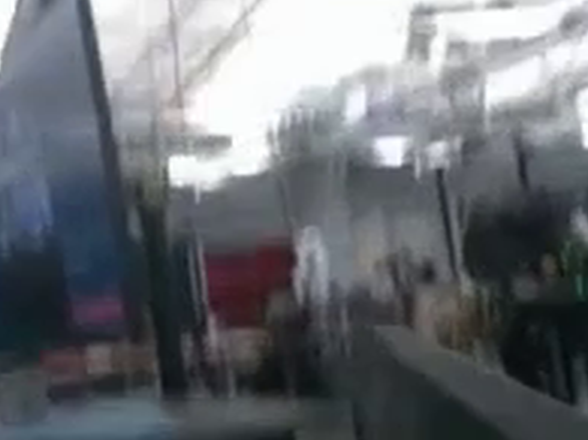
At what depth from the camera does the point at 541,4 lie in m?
5.665

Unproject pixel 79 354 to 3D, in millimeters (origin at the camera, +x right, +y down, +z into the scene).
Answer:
(-270, 170, 1219)

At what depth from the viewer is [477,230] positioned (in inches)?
220.02

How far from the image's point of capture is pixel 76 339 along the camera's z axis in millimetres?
1224

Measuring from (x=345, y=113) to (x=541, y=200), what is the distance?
3.773 feet

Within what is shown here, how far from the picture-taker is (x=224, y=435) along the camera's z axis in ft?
4.146

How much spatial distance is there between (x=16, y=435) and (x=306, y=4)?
4221 millimetres

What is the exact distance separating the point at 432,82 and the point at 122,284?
15.171ft

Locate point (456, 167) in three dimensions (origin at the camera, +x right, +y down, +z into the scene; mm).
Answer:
(839, -289, 5652)

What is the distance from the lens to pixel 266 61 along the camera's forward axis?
5.251m

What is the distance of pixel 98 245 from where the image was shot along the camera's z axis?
1183mm

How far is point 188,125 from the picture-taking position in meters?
5.145

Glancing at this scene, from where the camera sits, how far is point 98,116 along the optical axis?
1.173 metres

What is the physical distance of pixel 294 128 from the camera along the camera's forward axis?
211.53 inches

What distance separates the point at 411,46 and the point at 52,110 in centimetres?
443.5

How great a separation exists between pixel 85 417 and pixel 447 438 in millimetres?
1398

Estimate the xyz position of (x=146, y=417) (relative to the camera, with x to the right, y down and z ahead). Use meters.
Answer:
(-0.211, 0.280, 1.387)
